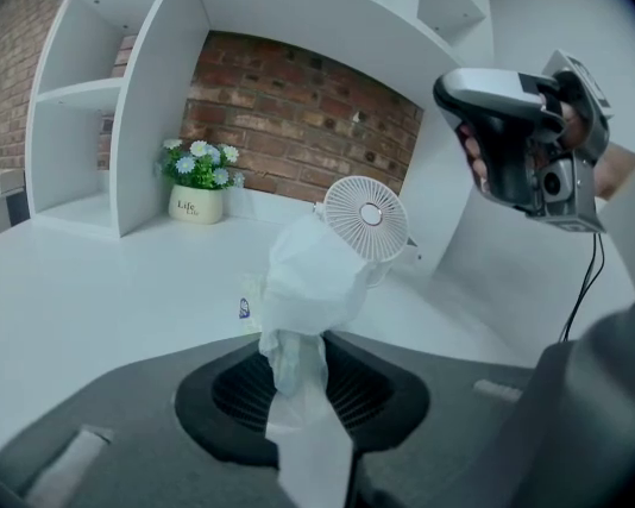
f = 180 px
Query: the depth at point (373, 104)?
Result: 47.9 cm
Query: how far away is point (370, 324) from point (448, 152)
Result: 52.0 cm
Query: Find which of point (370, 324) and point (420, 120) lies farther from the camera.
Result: point (420, 120)
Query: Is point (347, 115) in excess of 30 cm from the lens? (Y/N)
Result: Y
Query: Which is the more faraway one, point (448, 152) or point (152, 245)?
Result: point (448, 152)
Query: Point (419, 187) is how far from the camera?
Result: 51.4 cm
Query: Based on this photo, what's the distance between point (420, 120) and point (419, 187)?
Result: 30.9 cm
